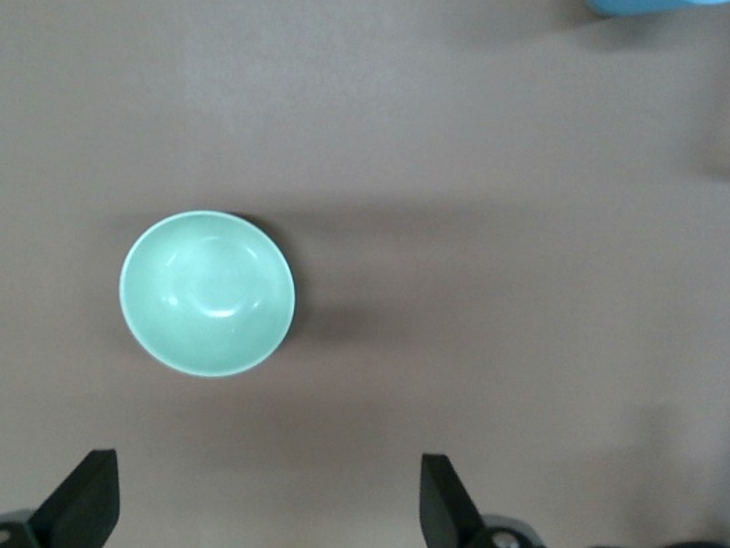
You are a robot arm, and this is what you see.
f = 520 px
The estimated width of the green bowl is 13.7cm.
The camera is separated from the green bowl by 44.2cm.
